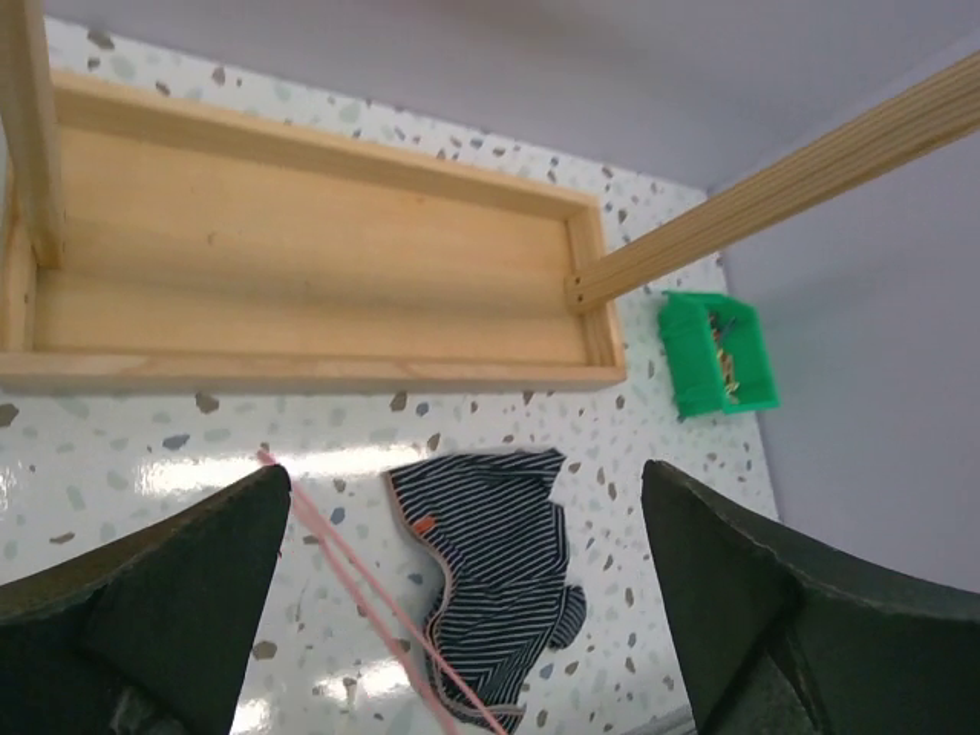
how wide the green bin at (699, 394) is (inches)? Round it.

roughly 5 inches

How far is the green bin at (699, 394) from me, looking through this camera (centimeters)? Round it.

roughly 77 centimeters

